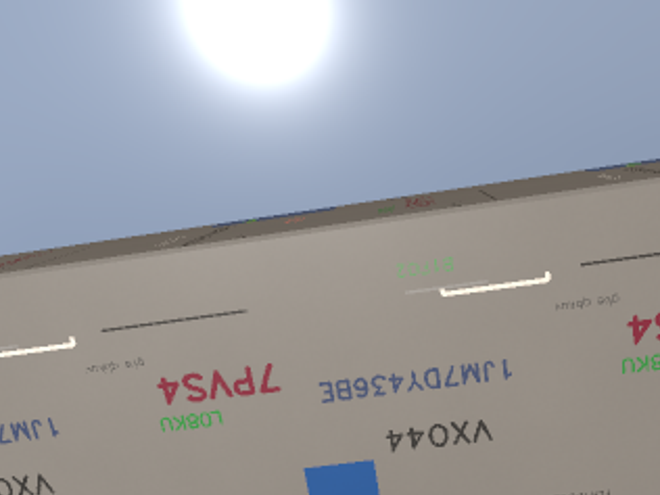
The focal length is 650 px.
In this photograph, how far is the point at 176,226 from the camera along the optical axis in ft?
0.529

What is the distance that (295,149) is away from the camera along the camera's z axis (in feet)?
0.510

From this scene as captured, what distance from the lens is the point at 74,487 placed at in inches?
4.85

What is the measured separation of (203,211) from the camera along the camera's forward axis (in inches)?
6.30

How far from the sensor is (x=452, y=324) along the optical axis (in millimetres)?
111

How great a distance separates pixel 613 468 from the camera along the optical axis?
0.111 metres

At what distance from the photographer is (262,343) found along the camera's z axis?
0.377 ft
